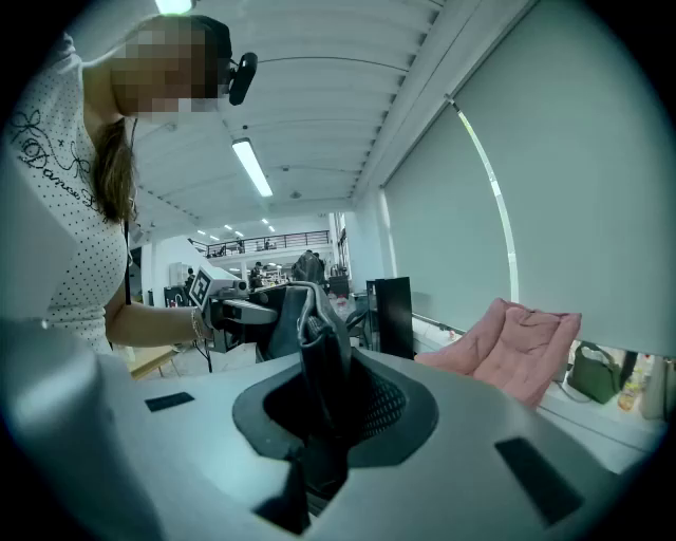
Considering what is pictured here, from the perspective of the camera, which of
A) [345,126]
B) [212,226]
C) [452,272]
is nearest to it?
[452,272]

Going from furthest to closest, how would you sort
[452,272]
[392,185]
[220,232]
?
[220,232]
[392,185]
[452,272]

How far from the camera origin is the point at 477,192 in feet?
3.080

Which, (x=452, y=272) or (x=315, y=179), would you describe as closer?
(x=452, y=272)

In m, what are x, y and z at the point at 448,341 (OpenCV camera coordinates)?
(1.046, 0.675, 1.266)

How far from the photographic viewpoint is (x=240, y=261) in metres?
4.105

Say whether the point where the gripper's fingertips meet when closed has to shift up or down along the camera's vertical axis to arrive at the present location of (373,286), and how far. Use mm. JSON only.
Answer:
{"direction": "down", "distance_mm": 121}

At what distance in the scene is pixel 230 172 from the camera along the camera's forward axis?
78.02 inches

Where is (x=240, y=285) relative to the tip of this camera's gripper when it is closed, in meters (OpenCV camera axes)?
(-0.180, -0.024, 0.171)

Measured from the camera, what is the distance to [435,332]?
5.080 ft

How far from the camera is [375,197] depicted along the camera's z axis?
2.591 m

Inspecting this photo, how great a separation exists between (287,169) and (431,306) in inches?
112.20

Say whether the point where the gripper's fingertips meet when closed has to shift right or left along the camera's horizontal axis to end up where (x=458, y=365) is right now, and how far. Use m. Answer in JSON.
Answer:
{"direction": "right", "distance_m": 0.740}

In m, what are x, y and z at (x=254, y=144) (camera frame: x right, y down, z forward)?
(-1.073, -1.618, 1.587)

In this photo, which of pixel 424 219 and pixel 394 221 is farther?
pixel 394 221

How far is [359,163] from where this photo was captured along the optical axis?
2328mm

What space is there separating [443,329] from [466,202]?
51.68 inches

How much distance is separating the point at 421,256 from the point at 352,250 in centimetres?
229.3

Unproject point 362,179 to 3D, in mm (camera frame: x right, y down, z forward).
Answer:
(448, -1655, 2638)

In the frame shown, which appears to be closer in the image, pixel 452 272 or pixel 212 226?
pixel 452 272

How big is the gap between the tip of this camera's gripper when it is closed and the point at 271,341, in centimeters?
17.1

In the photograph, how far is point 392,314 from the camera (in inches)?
63.83

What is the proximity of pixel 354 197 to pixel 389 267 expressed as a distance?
180.9cm

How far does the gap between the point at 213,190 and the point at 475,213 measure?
3.688 m

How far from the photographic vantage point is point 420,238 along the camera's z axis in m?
1.789

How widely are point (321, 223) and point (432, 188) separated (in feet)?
11.110

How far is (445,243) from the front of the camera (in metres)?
1.406
